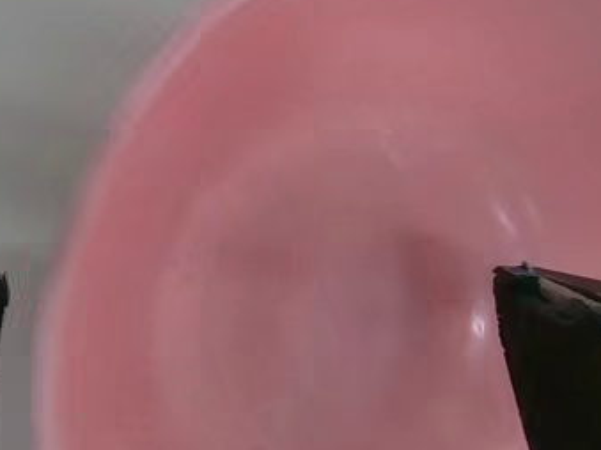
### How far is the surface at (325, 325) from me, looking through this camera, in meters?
approx. 0.137 m

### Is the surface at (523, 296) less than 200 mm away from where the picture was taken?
yep

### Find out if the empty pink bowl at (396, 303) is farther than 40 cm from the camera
nope

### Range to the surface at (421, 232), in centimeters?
approx. 14.5 cm

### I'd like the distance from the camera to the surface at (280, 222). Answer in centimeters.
approx. 13.2 cm

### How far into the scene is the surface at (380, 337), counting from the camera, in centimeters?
approx. 14.3 cm

